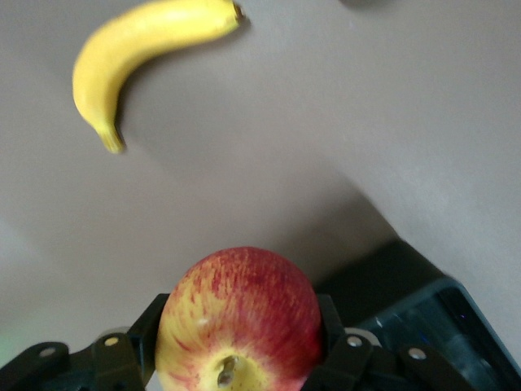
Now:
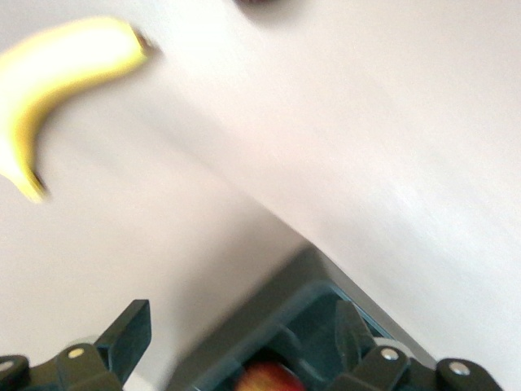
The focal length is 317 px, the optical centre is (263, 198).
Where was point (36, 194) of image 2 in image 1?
[114, 144]
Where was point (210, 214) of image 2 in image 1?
[273, 182]
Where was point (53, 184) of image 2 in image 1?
[130, 138]
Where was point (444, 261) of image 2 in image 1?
[487, 253]
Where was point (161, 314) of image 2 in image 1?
hidden
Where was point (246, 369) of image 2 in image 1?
hidden
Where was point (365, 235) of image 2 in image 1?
[415, 220]
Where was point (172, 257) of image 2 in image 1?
[230, 218]
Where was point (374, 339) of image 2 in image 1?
on the gripper
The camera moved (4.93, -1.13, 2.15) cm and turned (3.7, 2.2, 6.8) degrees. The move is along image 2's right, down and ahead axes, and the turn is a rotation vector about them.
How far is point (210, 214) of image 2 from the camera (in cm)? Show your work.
In image 1: (273, 182)
Lens distortion: small
Without the rotation = (273, 182) rotated by (-3.7, -2.2, -6.8) degrees = (260, 202)
Shift in x = 260 - 210 = 50 px
Pixels from centre = 260 - 263 = -3 px
Depth = (focal length * move right - pixels from centre * move ahead) / shift = (317 * 4.93 - (-3) * 2.15) / 50 = (1562.81 - (-6.45)) / 50 = 1569.26 / 50 = 31.4 cm
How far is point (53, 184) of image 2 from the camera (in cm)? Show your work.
In image 1: (130, 138)
Lens distortion: small
Without the rotation = (130, 138) rotated by (-3.7, -2.2, -6.8) degrees = (112, 175)
Shift in x = 112 - 53 = 59 px
Pixels from centre = 112 - 263 = -151 px
Depth = (focal length * move right - pixels from centre * move ahead) / shift = (317 * 4.93 - (-151) * 2.15) / 59 = (1562.81 - (-324.65)) / 59 = 1887.46 / 59 = 32.0 cm
